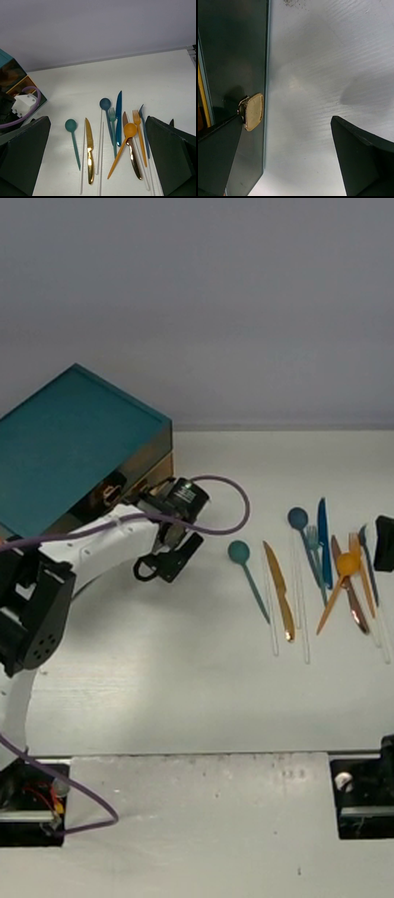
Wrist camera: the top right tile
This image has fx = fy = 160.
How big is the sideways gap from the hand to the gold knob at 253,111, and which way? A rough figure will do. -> Approximately 3cm to the left.
